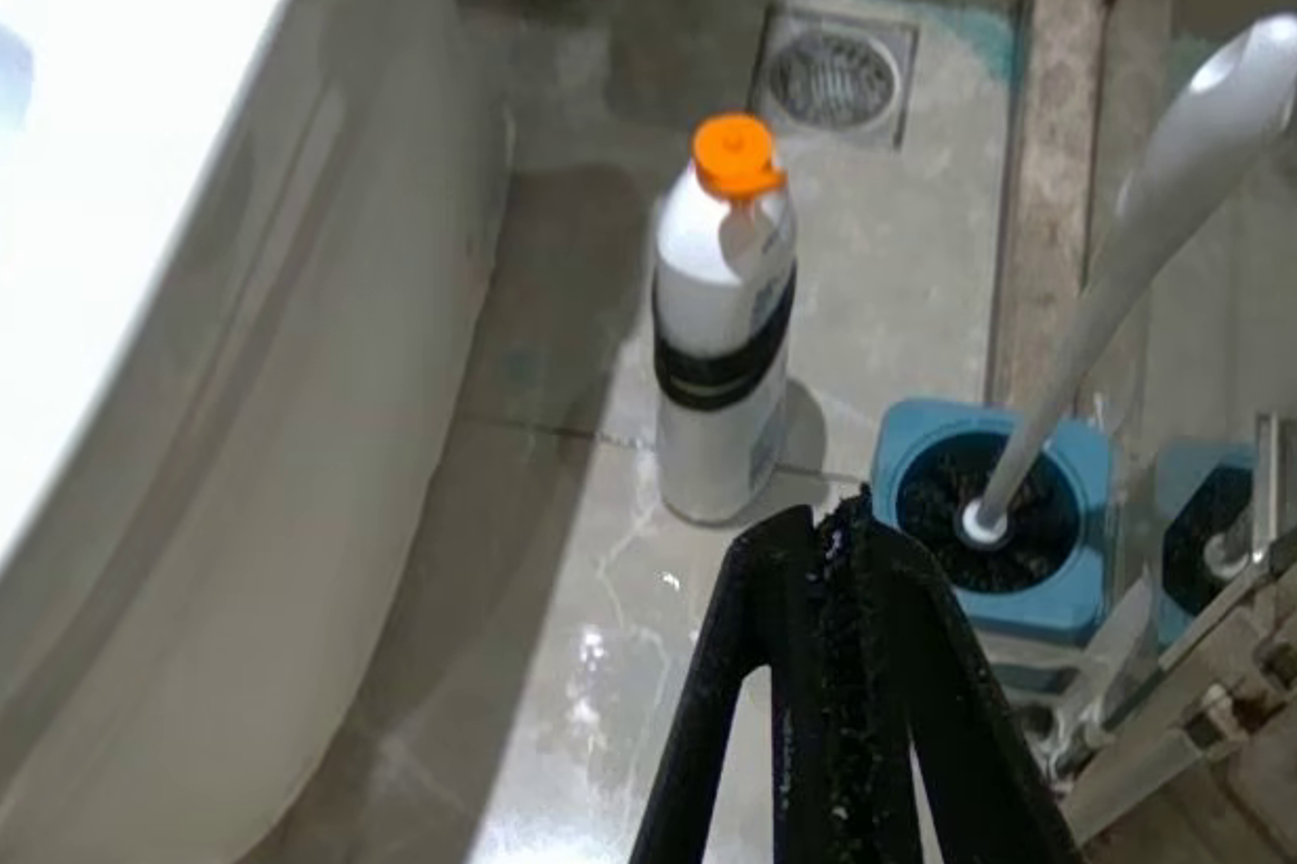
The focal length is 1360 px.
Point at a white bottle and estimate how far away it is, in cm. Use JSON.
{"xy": [724, 347], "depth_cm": 58.8}
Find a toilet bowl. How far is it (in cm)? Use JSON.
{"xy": [38, 497], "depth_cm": 32.0}
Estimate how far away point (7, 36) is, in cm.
46.4
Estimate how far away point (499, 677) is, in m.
0.723
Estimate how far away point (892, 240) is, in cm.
82.2
